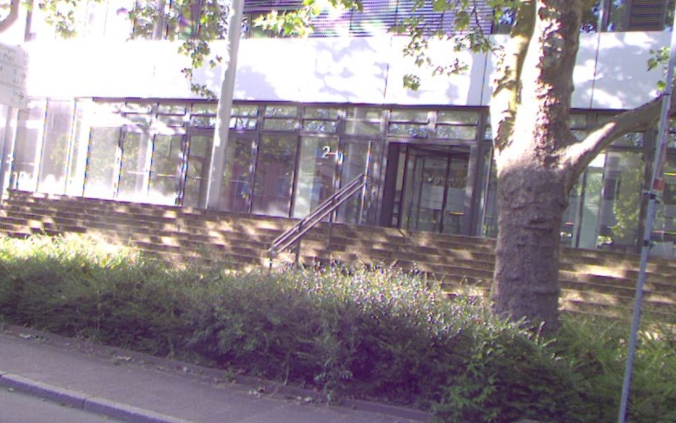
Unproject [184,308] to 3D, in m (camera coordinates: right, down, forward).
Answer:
(-1.81, 1.09, 9.87)

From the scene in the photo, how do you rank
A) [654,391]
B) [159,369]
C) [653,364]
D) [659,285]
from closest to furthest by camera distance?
1. [654,391]
2. [653,364]
3. [159,369]
4. [659,285]

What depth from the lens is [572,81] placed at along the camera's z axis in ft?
29.2

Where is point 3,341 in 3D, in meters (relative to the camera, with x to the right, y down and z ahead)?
(-3.96, 1.48, 9.70)

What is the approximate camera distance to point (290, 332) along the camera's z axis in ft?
30.3

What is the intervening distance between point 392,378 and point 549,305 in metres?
1.68

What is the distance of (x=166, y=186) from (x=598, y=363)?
23.9 metres

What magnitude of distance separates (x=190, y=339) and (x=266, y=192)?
49.7 m

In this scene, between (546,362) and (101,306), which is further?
(101,306)

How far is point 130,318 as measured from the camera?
9919mm

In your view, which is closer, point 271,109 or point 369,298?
point 369,298

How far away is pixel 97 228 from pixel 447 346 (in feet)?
42.5

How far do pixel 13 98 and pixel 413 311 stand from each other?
5696 mm

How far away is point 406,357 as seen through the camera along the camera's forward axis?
27.8ft

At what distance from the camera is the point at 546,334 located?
865 cm

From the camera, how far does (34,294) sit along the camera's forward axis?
10688mm

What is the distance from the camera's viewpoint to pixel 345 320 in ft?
29.0

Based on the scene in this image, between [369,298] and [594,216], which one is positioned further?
[594,216]

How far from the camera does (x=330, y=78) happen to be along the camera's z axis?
921 inches

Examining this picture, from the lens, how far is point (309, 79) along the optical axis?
930 inches

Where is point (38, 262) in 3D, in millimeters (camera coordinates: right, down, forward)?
(-4013, 655, 11068)

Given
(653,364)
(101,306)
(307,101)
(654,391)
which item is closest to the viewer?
(654,391)

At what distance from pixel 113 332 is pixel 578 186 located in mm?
5432
